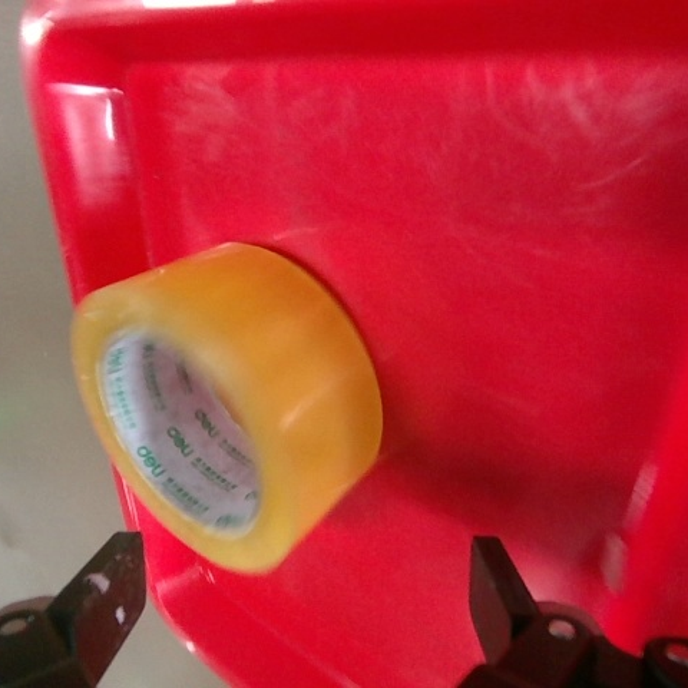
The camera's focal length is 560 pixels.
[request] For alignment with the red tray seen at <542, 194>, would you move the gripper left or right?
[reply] right
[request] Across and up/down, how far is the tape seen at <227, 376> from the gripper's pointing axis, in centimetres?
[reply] left: 2.5, then up: 5.1
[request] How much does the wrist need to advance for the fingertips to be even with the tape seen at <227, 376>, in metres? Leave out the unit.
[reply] 0.006
